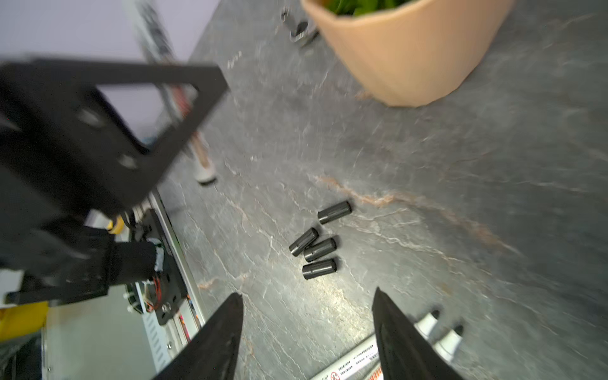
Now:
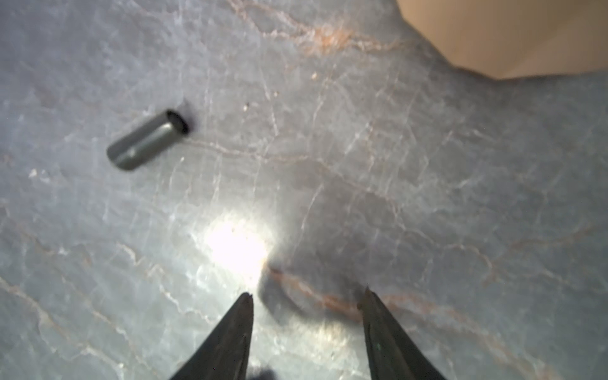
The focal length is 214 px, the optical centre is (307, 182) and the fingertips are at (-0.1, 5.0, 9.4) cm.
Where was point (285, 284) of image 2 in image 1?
[345, 192]
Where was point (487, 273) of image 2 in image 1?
[441, 178]
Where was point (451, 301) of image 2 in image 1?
[424, 193]
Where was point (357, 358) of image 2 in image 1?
[379, 226]
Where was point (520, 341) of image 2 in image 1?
[463, 212]
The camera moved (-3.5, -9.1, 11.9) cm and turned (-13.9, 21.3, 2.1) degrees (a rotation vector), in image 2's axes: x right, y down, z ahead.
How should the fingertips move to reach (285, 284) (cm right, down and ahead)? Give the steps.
Match in image 1: (345, 192)
Lens distortion: small
Without the rotation = (345, 192) rotated by (13.9, -21.3, -2.1) degrees = (263, 139)
Disparity in y = 139 - 284 = -145 px
Pixels from centre = 139 - 182 = -43 px
Depth = (focal length * move down - pixels from centre * move ahead) / disparity = (214 * (-9.1) - (-43) * 11.9) / (-145) = (-1947.4 - (-511.7)) / (-145) = -1435.7 / (-145) = 9.9 cm
Right of the camera ≈ -1.0 cm
Down from the camera ≈ 4.5 cm
From the fingertips = (right, down, depth) - fingertips = (-1.0, 4.5, 9.9) - (-0.1, 5.0, 9.4) = (-0.9, -0.5, 0.5) cm
Between the fingers? maybe
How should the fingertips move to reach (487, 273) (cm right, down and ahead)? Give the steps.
Match in image 1: (441, 178)
Lens distortion: small
Without the rotation = (441, 178) rotated by (13.9, -21.3, -2.1) degrees = (349, 125)
Disparity in y = 125 - 273 = -148 px
Pixels from centre = 125 - 182 = -57 px
Depth = (focal length * move down - pixels from centre * move ahead) / disparity = (214 * (-9.1) - (-57) * 11.9) / (-148) = (-1947.4 - (-678.3)) / (-148) = -1269.1 / (-148) = 8.6 cm
Right of the camera ≈ 7.3 cm
Down from the camera ≈ 3.4 cm
From the fingertips = (right, down, depth) - fingertips = (7.3, 3.4, 8.6) - (-0.1, 5.0, 9.4) = (7.4, -1.6, -0.8) cm
Between the fingers? no
